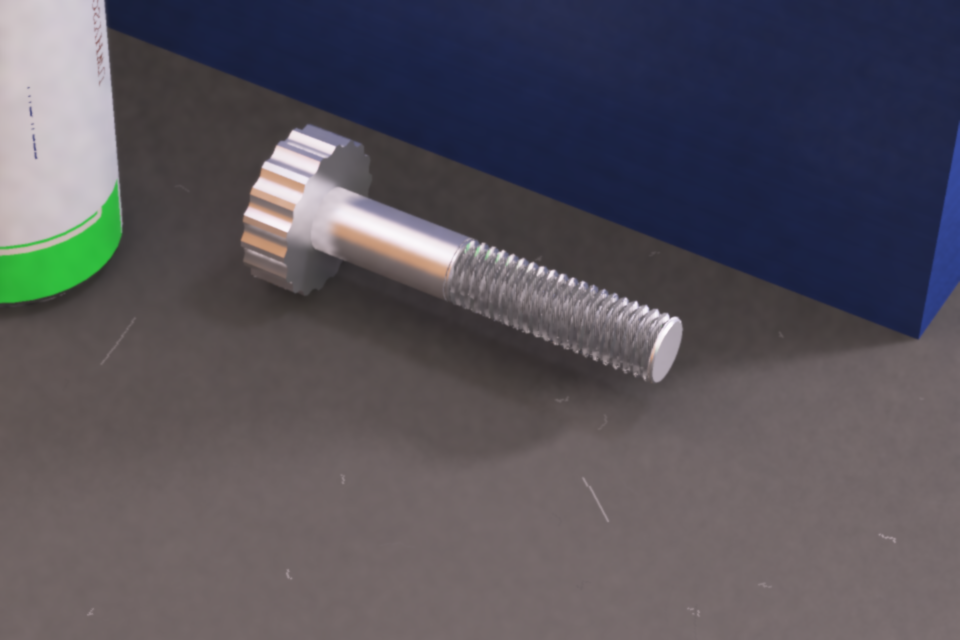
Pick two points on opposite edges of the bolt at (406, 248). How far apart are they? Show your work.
Actual size ≈ 10.4 cm
Endpoints: (252, 188), (676, 353)
Size in the image = sqrt((676 - 252)^2 + (353 - 188)^2) = 455 px
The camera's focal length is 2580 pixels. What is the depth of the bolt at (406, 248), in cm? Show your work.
Distance from the camera = focal length * actual size / size in the image = 2580 * 10.4 / 455 = 59.0 cm
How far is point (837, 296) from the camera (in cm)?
61.2
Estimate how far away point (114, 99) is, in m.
0.668
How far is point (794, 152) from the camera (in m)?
0.593
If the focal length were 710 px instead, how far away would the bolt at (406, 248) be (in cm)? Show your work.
Distance from the camera = focal length * actual size / size in the image = 710 * 10.4 / 455 = 16.2 cm
